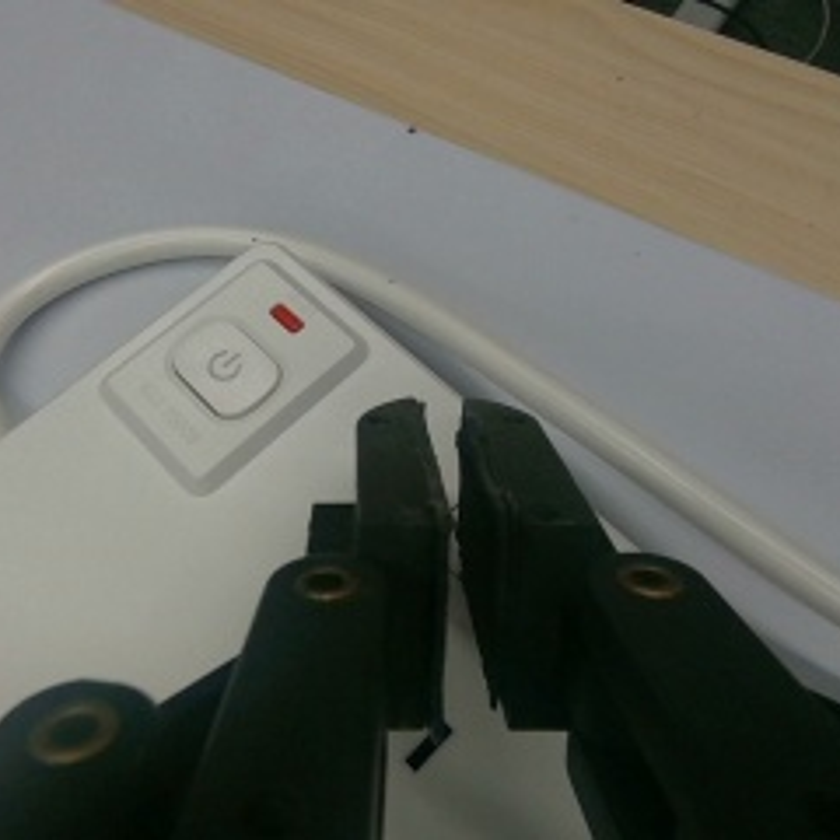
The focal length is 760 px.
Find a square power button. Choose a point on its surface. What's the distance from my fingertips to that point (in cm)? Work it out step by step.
Where the fingertips would meet: pixel (433, 463), depth: about 11.2 cm
Square power button: pixel (229, 369), depth: about 12.7 cm
Ahead = object depth - fingertip depth = 12.7 - 11.2 = 1.5 cm
Right of the fingertips: about -3.3 cm
Down from the fingertips: about -1.5 cm
Distance = sqrt(ahead^2 + right^2 + down^2) = sqrt(1.5^2 + (-3.3)^2 + (-1.5)^2) = 3.9 cm
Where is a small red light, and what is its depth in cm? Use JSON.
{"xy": [285, 313], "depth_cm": 13.2}
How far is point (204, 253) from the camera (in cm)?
16.9
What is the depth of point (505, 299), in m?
0.16
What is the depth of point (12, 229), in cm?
17.7
